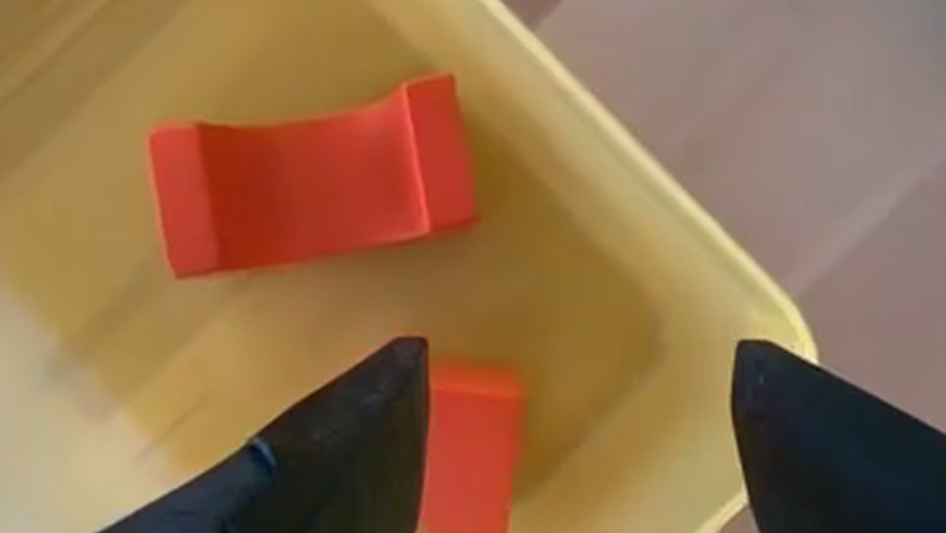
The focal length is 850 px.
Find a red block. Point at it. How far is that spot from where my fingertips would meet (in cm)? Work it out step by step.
Where the fingertips would meet: pixel (596, 382), depth ≈ 11.0 cm
Red block: pixel (307, 189), depth ≈ 16.9 cm
Forward = object depth - fingertip depth = 16.9 - 11.0 = 5.9 cm
Right of the fingertips ≈ -5.2 cm
Down from the fingertips ≈ -2.8 cm
Straight-line distance = √(forward² + right² + down²) = √(5.9² + (-5.2)² + (-2.8)²) = 8.3 cm
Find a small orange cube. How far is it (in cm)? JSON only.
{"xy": [474, 437], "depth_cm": 16.2}
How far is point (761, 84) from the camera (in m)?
0.195
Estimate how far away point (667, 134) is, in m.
0.195
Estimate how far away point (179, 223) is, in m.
0.161
